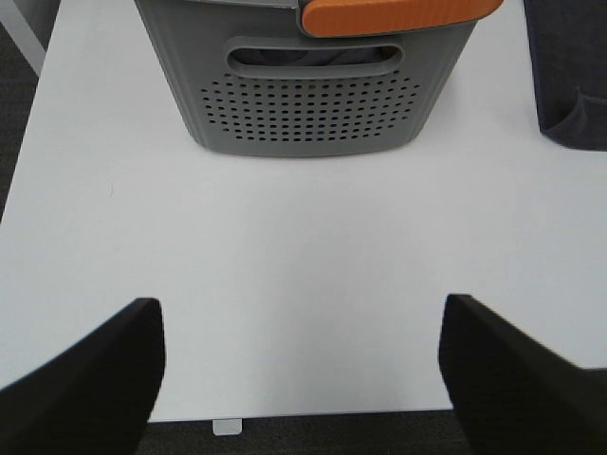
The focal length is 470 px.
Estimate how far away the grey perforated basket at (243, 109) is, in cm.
36.2
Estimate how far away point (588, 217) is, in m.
0.428
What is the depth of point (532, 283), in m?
0.399
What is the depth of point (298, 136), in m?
0.409
